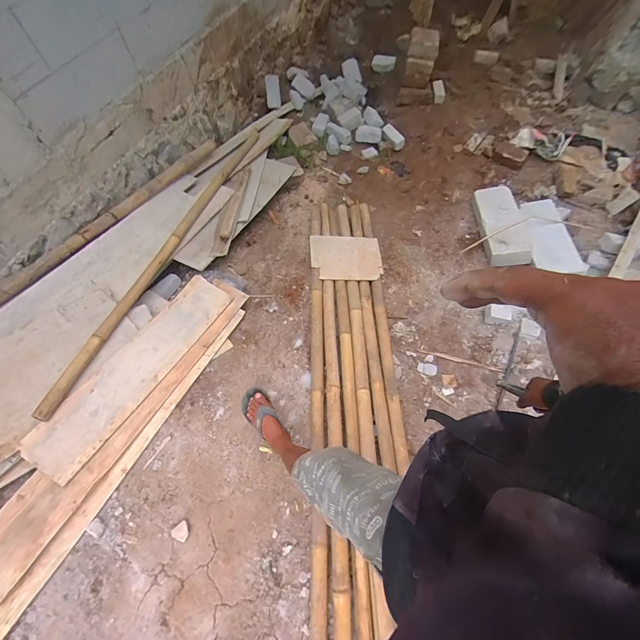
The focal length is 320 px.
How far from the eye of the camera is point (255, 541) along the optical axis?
104.8 centimetres

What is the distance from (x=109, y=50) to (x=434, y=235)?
1.815 metres

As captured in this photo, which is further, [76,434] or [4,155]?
[4,155]

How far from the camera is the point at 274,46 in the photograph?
224.4cm

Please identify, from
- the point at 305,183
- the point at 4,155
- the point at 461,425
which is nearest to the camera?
the point at 461,425

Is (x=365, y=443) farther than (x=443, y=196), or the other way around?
(x=443, y=196)

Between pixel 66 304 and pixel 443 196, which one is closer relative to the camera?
pixel 66 304

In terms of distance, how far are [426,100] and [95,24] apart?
201.6 centimetres

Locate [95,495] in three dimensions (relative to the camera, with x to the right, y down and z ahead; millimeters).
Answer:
(-737, 574, 1034)

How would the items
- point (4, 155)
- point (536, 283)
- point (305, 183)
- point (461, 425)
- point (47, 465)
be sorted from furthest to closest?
point (305, 183), point (4, 155), point (47, 465), point (461, 425), point (536, 283)

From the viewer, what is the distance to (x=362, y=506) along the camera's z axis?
20.55 inches

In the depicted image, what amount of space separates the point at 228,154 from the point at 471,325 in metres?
1.803

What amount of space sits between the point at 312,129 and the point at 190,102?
79.8 centimetres

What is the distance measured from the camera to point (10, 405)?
104.6 centimetres

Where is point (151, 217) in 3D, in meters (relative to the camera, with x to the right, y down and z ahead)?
(-0.833, -0.508, 1.559)

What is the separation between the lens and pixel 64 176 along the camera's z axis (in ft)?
4.668

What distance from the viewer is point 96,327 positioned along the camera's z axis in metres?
1.285

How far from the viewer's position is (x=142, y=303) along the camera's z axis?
1419mm

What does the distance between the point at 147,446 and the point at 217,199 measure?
4.367ft

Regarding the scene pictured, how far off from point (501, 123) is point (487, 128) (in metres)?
0.088

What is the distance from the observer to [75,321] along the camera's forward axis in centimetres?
126.3

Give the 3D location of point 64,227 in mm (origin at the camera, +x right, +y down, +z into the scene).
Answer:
(-1198, -433, 1477)

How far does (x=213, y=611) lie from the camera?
93.6 centimetres
